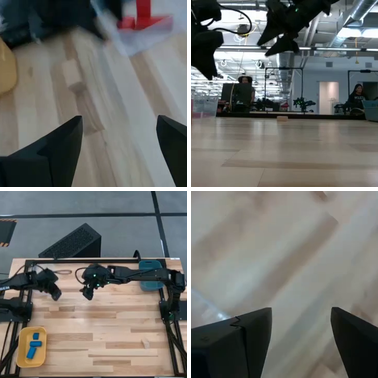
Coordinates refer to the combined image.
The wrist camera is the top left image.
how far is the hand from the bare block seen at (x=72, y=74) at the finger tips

243 mm

